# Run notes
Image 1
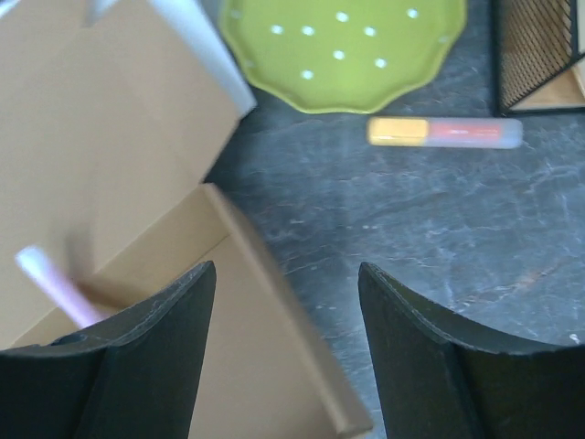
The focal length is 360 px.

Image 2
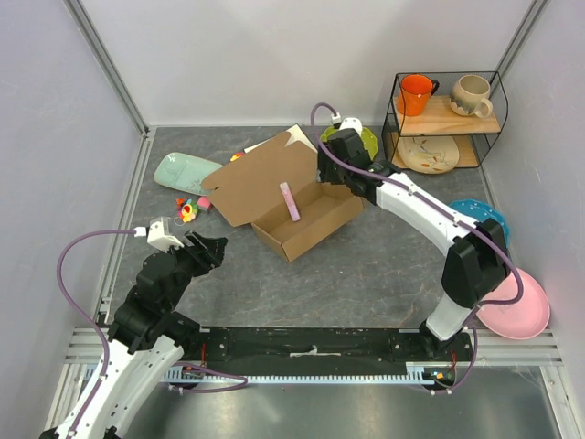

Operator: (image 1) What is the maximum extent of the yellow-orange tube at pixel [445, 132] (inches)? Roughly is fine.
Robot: 5
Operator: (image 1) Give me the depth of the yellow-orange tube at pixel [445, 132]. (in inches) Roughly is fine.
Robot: 11
